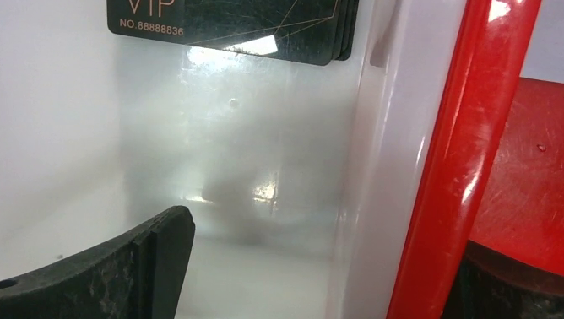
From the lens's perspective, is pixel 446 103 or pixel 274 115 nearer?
pixel 446 103

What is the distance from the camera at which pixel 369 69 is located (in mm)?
131

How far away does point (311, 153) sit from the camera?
0.15 m

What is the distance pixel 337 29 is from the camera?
0.12 m

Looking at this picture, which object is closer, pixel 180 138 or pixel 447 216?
pixel 447 216

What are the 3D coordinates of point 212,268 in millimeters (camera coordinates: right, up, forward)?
(-33, -53, 178)

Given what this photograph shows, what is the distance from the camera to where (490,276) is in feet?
0.24

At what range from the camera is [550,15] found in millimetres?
118

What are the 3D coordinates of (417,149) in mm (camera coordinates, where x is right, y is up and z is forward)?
(27, 2, 71)

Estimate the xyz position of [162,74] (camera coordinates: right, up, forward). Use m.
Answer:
(-0.048, 0.035, 0.153)

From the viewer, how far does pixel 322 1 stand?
0.385 ft

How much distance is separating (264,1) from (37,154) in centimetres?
13.0

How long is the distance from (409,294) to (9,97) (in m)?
0.18

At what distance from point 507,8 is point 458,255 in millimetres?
48

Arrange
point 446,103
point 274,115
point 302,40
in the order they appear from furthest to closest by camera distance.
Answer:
point 274,115, point 302,40, point 446,103

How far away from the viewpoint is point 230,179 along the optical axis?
16.0 centimetres

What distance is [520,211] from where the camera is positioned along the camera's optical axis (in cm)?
14.3

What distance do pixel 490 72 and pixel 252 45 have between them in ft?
0.27

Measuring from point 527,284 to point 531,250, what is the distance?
0.342 ft

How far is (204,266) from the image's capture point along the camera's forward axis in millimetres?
178

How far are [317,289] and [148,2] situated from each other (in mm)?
137

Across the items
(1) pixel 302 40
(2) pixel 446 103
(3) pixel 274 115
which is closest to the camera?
(2) pixel 446 103

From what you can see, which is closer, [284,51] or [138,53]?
[284,51]
